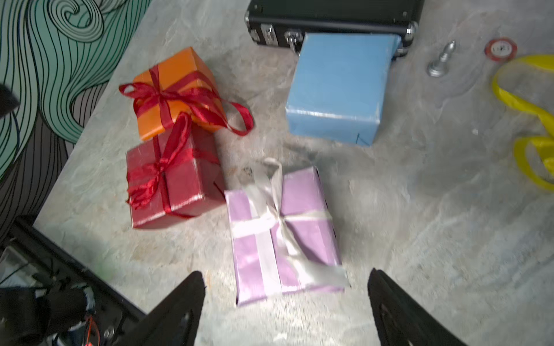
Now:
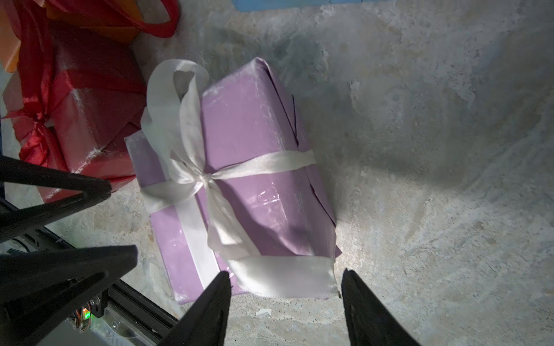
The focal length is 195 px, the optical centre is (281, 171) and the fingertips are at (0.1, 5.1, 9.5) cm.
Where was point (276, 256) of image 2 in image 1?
[317, 264]
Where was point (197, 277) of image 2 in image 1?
[262, 281]
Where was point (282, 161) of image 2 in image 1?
[322, 214]
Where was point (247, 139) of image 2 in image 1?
[305, 202]
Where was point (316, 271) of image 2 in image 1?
[339, 273]
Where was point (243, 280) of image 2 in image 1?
[302, 274]
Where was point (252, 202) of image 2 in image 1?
[304, 234]
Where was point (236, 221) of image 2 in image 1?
[296, 243]
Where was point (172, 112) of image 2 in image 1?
[265, 182]
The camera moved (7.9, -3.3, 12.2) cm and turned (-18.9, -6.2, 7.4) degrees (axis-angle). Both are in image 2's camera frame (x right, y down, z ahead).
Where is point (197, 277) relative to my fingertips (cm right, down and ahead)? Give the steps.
Same point in image 1: (262, 281)
Lens distortion: small
With the camera's turn undone = (262, 281) rotated by (18.9, 6.2, -7.4) degrees = (293, 207)
Disparity in x = 293 − 197 = 96 px
Pixels from centre = 293 − 281 = 12 px
Depth = (focal length × move right − pixels from centre × move ahead) / disparity = (195 × 7.9 − 12 × 12.2) / 96 = (1540.5 − 146.4) / 96 = 1394.1 / 96 = 14.5 cm
Right of the camera ≈ -6.3 cm
Down from the camera ≈ 7.4 cm
Offset = (right, down, depth) − fingertips = (-6.3, 7.4, 14.5) − (0.1, 5.1, 9.5) = (-6.4, 2.3, 5.0) cm
Between the fingers? no
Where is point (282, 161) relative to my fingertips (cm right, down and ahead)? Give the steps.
Same point in image 1: (322, 214)
Lens distortion: small
With the camera's turn undone = (322, 214) rotated by (18.9, 6.2, -7.4) degrees = (345, 142)
Disparity in x = 345 − 282 = 63 px
Pixels from centre = 345 − 281 = 64 px
Depth = (focal length × move right − pixels from centre × move ahead) / disparity = (195 × 7.9 − 64 × 12.2) / 63 = (1540.5 − 780.8) / 63 = 759.7 / 63 = 12.1 cm
Right of the camera = (x − centre x) × depth / focal length = (282 − 281) × 12.1 / 195 = 0.1 cm
Down from the camera = (y − centre y) × depth / focal length = (161 − 171) × 12.1 / 195 = -0.6 cm
Offset = (right, down, depth) − fingertips = (0.1, -0.6, 12.1) − (0.1, 5.1, 9.5) = (0.0, -5.7, 2.6) cm
Between the fingers? no
